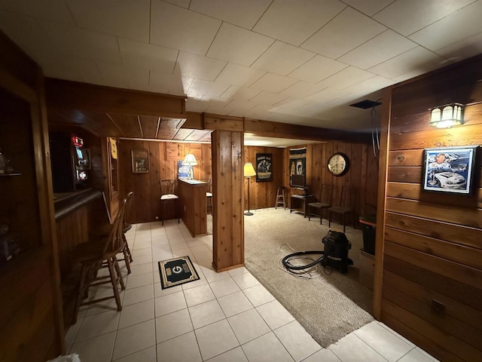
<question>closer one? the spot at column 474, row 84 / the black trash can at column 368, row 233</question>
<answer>The spot at column 474, row 84.</answer>
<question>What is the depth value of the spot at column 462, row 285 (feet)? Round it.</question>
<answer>6 ft.</answer>
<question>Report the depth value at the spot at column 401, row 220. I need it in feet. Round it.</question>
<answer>7 ft.</answer>
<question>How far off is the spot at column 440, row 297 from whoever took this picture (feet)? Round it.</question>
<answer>6 ft.</answer>
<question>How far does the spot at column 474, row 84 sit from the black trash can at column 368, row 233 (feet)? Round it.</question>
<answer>6 ft.</answer>
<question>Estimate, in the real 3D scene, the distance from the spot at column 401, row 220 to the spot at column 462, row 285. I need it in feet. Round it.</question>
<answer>2 ft.</answer>
